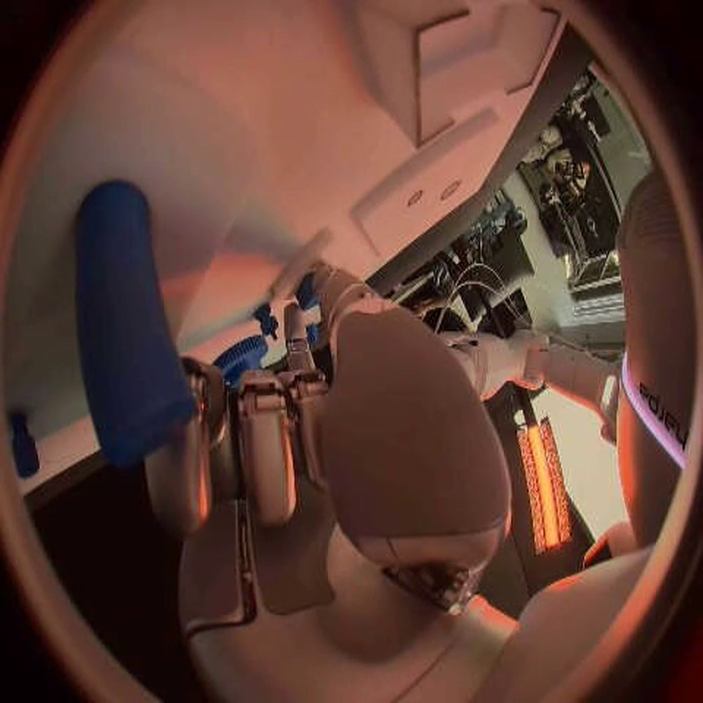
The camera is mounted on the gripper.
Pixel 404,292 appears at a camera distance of 146.6 centimeters.
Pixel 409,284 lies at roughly 143.9 centimeters from the camera.
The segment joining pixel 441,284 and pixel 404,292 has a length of 29.8 centimeters.
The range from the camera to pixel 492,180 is 20.7 centimeters.
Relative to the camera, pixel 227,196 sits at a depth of 5.0 centimeters.
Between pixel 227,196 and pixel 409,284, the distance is 152.9 centimeters.
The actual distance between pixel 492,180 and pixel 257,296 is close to 34.5 centimeters.
